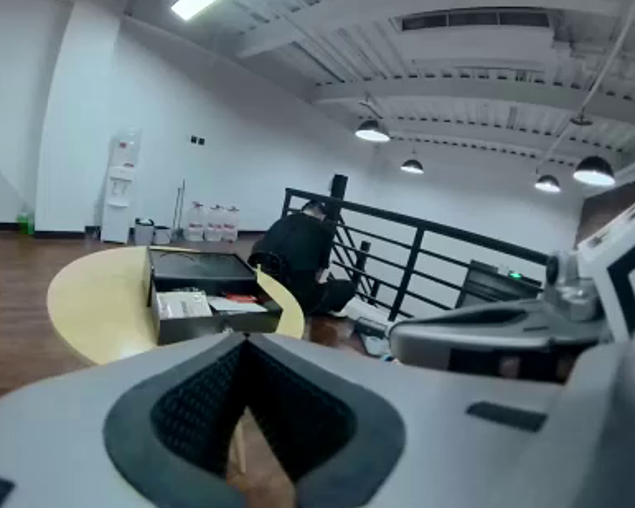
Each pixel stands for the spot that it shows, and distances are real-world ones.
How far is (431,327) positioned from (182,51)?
3674mm

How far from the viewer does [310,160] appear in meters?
4.609

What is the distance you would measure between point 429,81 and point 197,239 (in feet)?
13.727

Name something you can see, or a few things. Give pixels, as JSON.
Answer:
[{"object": "box", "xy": [205, 291]}]

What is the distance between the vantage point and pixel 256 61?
9.869ft

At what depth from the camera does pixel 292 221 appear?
1741 mm

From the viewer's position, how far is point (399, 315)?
89.37 inches

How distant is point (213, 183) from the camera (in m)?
3.256

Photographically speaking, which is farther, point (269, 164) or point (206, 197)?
point (269, 164)

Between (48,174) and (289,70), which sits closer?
(48,174)

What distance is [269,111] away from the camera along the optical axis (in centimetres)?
356.1

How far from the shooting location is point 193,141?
279.0 centimetres

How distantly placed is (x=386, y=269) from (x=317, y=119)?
3033 millimetres

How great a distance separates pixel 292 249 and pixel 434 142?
5592mm

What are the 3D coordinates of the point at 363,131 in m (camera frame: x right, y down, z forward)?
(0.728, -1.714, 3.382)

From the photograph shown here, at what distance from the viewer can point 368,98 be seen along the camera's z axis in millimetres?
3643

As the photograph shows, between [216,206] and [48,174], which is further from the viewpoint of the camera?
[216,206]

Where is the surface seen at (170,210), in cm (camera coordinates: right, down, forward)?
(-191.1, -54.4, 285.3)
